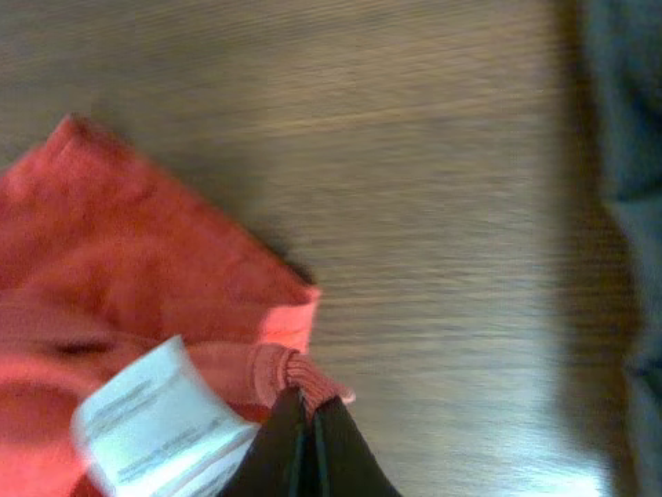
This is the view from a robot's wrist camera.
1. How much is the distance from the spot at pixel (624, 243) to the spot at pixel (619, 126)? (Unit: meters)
Close to 0.047 m.
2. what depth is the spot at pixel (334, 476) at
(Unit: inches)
Somewhere near 2.3 in.
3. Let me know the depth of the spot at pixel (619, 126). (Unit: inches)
I'd estimate 6.0 in.
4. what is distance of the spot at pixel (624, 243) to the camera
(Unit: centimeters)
About 17.4 cm from the camera.
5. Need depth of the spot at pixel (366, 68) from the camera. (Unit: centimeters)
18.0 cm, roughly.
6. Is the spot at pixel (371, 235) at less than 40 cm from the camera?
yes
